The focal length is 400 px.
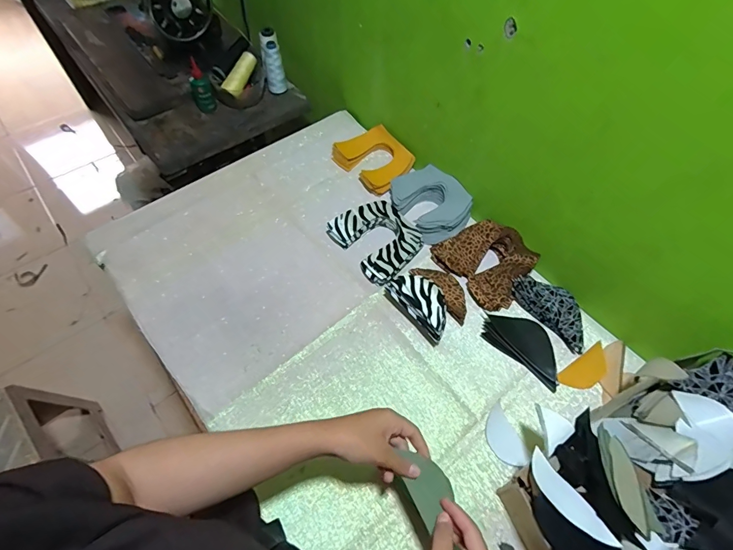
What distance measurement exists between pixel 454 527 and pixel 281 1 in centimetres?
111.3

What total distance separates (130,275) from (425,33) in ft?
2.151

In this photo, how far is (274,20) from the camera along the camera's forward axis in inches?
39.77

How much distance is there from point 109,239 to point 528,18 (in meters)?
0.753

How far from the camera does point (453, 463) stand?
566 millimetres

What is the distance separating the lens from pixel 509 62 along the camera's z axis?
1.814 feet

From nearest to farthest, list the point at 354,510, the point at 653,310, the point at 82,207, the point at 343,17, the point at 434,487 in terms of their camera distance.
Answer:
the point at 434,487 < the point at 354,510 < the point at 653,310 < the point at 343,17 < the point at 82,207

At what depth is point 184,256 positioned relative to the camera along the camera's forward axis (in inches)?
28.92

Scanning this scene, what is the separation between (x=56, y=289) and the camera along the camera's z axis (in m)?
1.460

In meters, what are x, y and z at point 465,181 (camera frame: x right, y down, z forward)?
(0.187, -0.177, 0.756)

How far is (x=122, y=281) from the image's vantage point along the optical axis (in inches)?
27.66

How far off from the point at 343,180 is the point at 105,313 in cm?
110.4

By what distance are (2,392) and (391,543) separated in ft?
3.012

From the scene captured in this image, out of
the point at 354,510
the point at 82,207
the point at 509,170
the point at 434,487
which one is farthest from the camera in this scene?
the point at 82,207

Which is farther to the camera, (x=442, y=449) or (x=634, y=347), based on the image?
(x=634, y=347)

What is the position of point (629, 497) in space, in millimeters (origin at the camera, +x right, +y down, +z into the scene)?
(287, 243, 437)

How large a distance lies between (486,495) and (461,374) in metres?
0.169

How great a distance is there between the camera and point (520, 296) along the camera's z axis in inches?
27.01

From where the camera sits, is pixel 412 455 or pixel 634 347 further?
pixel 634 347

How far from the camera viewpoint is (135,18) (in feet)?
3.388

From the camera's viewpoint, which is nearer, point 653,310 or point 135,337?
point 653,310

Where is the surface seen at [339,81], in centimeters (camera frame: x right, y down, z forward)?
(-6.3, -45.1, 93.2)

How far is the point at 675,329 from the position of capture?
585 mm
